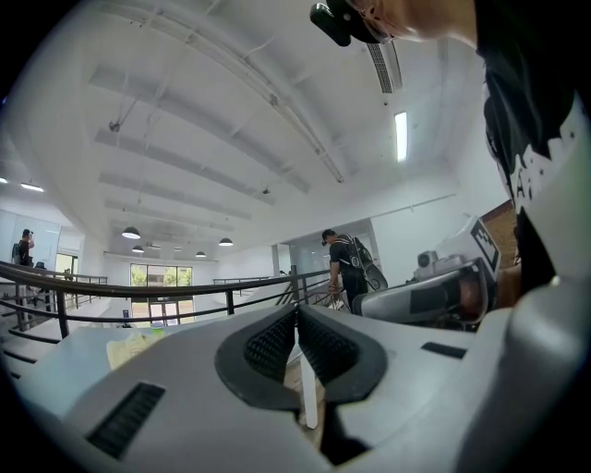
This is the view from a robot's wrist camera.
Q1. delta depth the point at (285, 301) vs the point at (403, 151)?
A. 3.45 metres
B. 1.09 metres
C. 1.94 metres
A1. C

Q2. What distance separates the point at (310, 252) from the camera?
A. 0.67 metres
B. 2.96 metres
C. 1.40 metres
D. 6.23 metres
A2. D

Q3. Estimate the real-world distance between the point at (285, 301) and the point at (194, 210).
A. 32.32 metres
B. 16.92 metres
C. 4.64 metres
D. 8.86 metres
A3. C

Q4. Roughly how far is the point at (206, 144) from the point at (310, 252) in the actual scene?
A. 2.98 metres
B. 5.41 metres
A4. B

